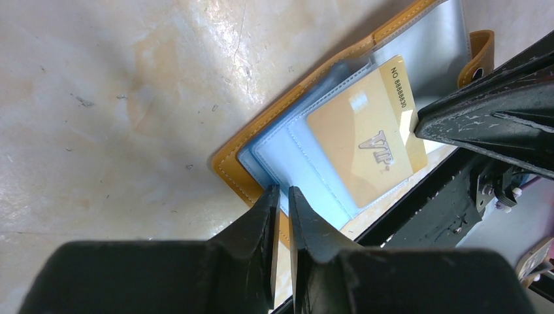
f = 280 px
width of the yellow-gold credit card at (362, 124) ... 55 millimeters.
